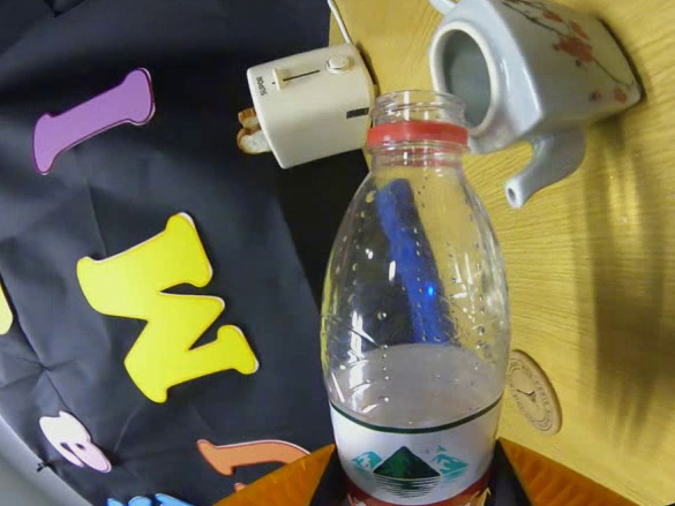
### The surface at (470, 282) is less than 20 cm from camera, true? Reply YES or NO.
YES

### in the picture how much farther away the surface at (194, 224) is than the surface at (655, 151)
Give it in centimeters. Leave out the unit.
50.8

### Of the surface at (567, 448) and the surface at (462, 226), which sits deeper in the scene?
surface at (567, 448)

